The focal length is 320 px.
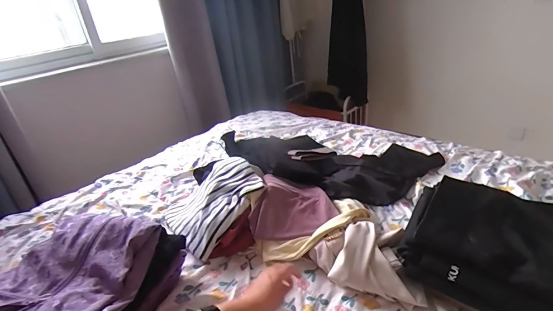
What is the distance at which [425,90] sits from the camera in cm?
215.0

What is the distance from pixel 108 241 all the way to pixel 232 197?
0.29 meters

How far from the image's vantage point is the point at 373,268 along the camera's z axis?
2.047 feet

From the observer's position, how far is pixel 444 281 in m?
0.56

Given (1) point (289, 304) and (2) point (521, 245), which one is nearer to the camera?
(2) point (521, 245)

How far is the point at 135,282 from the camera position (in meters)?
0.61

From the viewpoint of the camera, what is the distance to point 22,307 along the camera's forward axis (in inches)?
21.20

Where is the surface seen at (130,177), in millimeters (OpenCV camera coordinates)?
(-542, 82, 1172)

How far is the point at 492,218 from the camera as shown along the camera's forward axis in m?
0.56

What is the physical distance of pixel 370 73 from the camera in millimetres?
2202

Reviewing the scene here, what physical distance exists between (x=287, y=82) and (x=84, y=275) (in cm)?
222.6

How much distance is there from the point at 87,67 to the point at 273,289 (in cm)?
159.6

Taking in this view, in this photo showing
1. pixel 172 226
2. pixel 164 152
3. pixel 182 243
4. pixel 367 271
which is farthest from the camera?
pixel 164 152

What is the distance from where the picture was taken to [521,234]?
0.54m

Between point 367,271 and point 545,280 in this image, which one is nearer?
point 545,280

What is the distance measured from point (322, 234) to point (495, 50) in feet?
6.45

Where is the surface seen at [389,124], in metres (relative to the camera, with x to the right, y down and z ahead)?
(0.819, -0.226, 2.297)

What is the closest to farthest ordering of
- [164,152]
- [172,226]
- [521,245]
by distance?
[521,245] < [172,226] < [164,152]

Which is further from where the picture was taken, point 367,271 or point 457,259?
point 367,271

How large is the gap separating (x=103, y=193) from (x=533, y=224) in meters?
1.17

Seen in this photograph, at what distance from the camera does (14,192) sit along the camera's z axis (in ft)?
4.54

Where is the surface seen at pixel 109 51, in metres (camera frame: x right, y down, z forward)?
(-0.867, -0.537, 1.636)

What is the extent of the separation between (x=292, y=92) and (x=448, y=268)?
2.17m
